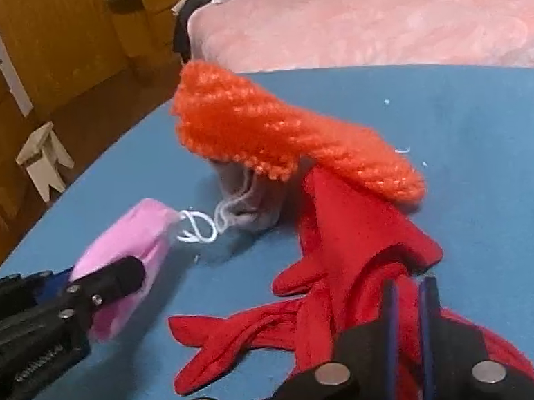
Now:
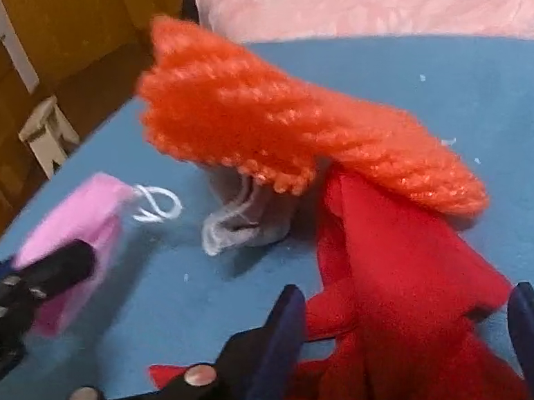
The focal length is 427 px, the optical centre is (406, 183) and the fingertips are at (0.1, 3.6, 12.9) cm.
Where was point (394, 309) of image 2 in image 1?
[351, 272]
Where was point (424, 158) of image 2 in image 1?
[376, 157]
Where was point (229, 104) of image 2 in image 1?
[240, 118]
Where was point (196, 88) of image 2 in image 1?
[218, 107]
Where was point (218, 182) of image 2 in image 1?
[227, 179]
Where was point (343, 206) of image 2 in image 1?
[315, 190]
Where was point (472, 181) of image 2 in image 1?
[414, 174]
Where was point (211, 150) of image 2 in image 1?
[225, 150]
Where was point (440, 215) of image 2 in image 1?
[389, 201]
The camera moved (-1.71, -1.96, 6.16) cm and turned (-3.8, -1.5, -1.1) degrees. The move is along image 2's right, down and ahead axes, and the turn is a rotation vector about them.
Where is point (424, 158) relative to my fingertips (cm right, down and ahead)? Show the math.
Same point in image 1: (376, 157)
Lens distortion: small
With the camera's turn undone = (376, 157) rotated by (3.8, 1.5, 1.1) degrees = (388, 128)
Parallax in x = 388 − 424 = -36 px
Pixels from centre = 388 − 406 = -18 px
Depth = (focal length × move right − pixels from centre × move ahead) ÷ parallax = (427 × (-1.71) − (-18) × 6.16) ÷ (-36) = (-730.17 − (-110.88)) ÷ (-36) = -619.29 ÷ (-36) = 17.2 cm
Right of the camera = (x − centre x) × depth ÷ focal length = (424 − 406) × 17.2 ÷ 427 = 0.7 cm
Down from the camera = (y − centre y) × depth ÷ focal length = (158 − 183) × 17.2 ÷ 427 = -1.0 cm
From the fingertips = (right, down, depth) − fingertips = (0.7, -1.0, 17.2) − (0.1, 3.6, 12.9) = (0.6, -4.6, 4.3) cm
If I closed now, would that point be between the fingertips? no
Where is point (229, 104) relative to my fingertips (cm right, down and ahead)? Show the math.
Same point in image 1: (240, 118)
Lens distortion: too large to triangulate
Depth by eye ≈ 12.1 cm
Right of the camera ≈ -5.4 cm
Down from the camera ≈ -2.4 cm
From the fingertips = (right, down, depth) − fingertips = (-5.4, -2.4, 12.1) − (0.1, 3.6, 12.9) = (-5.5, -6.0, -0.8) cm
If I closed now, would that point be between the fingertips? no
